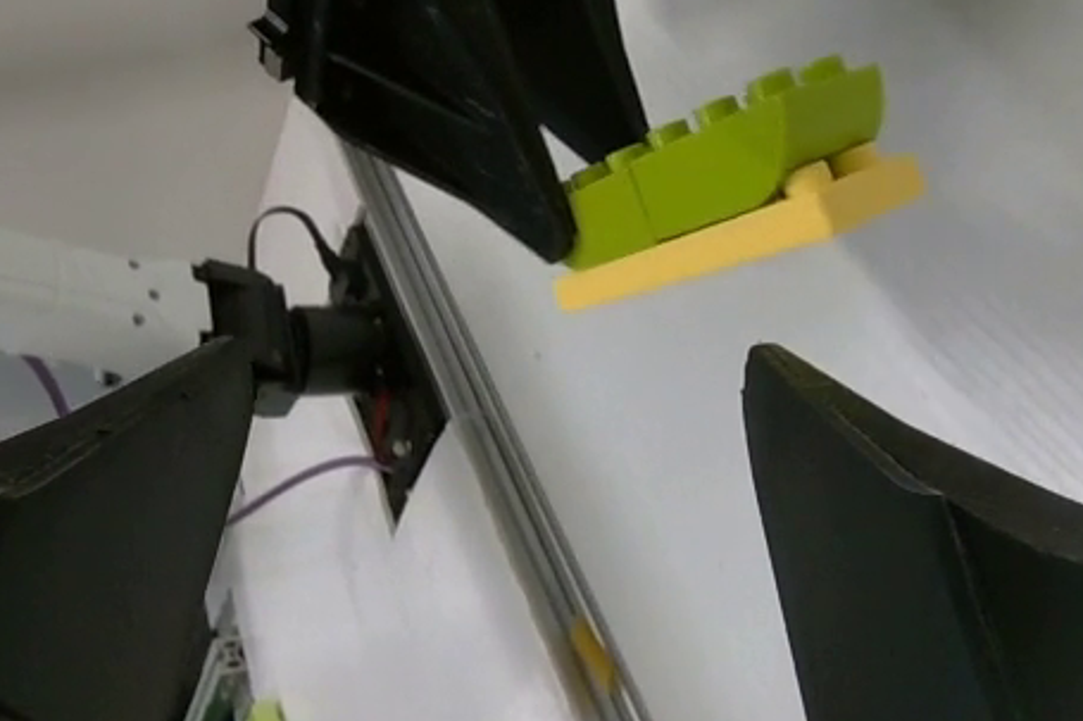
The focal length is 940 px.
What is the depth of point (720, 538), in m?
0.380
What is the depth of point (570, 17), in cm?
24.8
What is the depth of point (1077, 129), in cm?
26.6
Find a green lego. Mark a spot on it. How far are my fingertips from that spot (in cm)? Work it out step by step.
Where the fingertips would meet: at (493, 361), depth ≈ 14.9 cm
Green lego: at (670, 186), depth ≈ 19.8 cm
Forward = object depth − fingertip depth = 19.8 − 14.9 = 4.9 cm
Right of the fingertips ≈ 3.5 cm
Down from the fingertips ≈ -3.1 cm
Distance = √(forward² + right² + down²) = √(4.9² + 3.5² + (-3.1)²) = 6.8 cm
